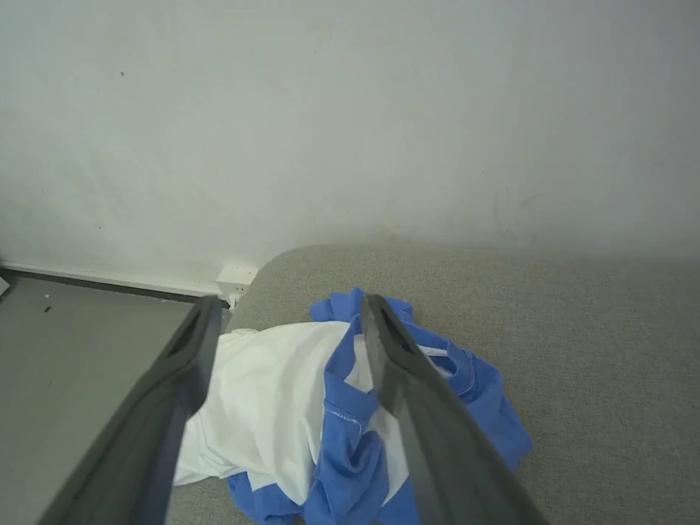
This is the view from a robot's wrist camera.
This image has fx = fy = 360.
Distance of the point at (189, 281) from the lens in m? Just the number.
0.874
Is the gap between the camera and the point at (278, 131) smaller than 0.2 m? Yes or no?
no
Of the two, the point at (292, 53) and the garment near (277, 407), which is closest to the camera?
garment near (277, 407)
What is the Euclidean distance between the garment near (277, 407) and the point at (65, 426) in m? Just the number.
0.780
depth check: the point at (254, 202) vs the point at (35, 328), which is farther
point at (35, 328)
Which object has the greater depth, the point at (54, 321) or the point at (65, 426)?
point at (54, 321)
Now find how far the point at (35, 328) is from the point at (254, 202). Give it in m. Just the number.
0.872
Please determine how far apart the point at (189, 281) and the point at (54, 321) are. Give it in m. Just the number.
0.481
